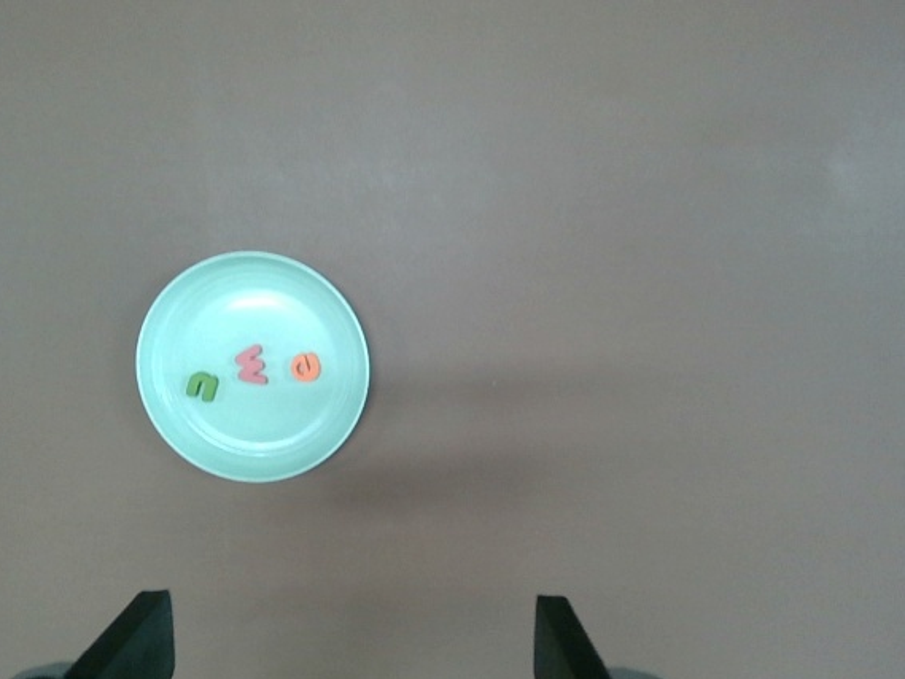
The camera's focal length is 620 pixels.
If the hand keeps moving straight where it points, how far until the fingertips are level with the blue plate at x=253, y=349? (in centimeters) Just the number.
38.6
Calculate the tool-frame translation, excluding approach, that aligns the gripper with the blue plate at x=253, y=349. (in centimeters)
11.4 to the left, 4.6 up
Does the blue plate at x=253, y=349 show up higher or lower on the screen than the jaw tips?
higher
